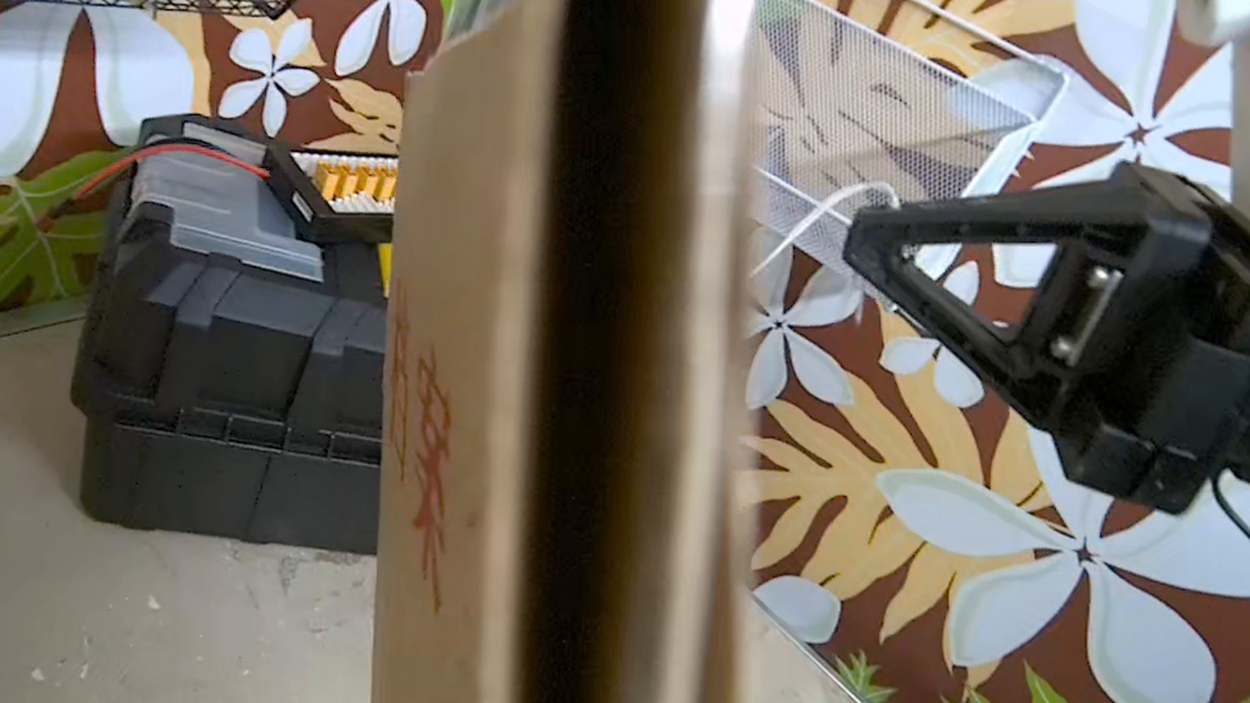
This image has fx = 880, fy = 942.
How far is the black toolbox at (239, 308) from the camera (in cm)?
49.8
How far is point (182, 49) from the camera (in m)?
0.631
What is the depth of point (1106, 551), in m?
0.643
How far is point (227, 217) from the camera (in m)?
0.485
